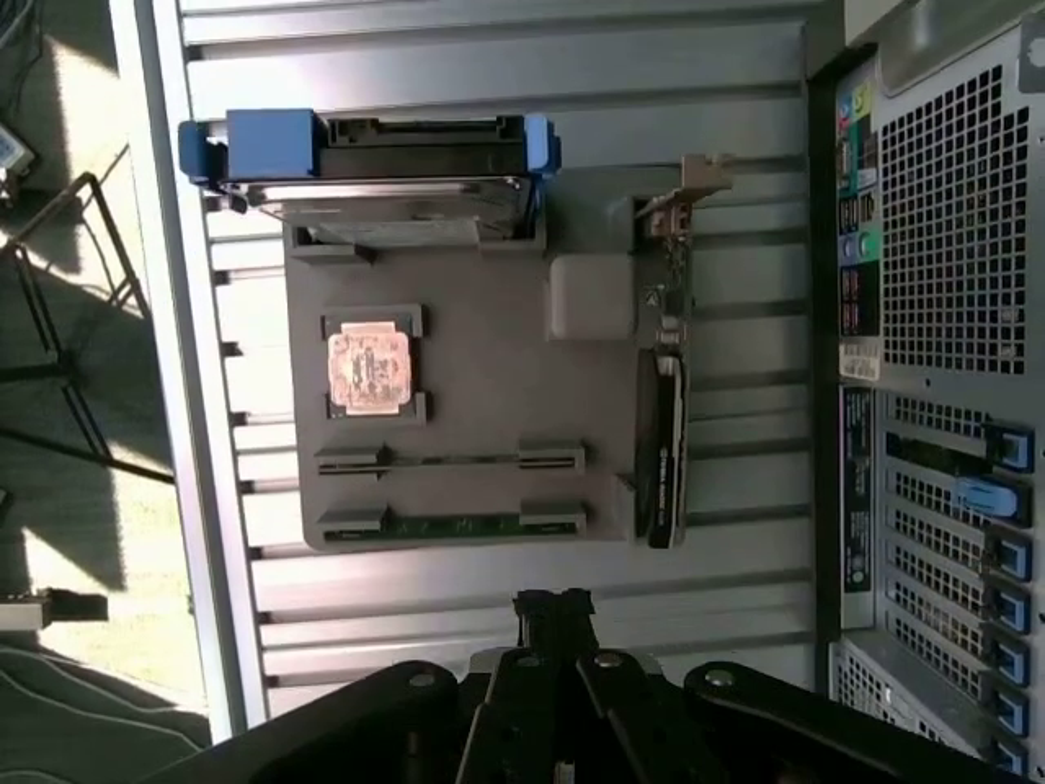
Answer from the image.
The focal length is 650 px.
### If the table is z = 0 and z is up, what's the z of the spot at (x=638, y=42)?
Its height is 0.0cm.

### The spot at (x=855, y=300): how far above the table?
It's 3.3cm up.

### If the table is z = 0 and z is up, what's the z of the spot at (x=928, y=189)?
Its height is 8.8cm.

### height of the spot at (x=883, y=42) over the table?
It's 6.2cm up.

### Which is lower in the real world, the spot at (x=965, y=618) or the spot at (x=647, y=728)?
The spot at (x=965, y=618) is lower.

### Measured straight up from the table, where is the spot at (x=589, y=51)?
Its height is 0.0cm.

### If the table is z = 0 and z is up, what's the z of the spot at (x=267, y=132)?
Its height is 15.9cm.

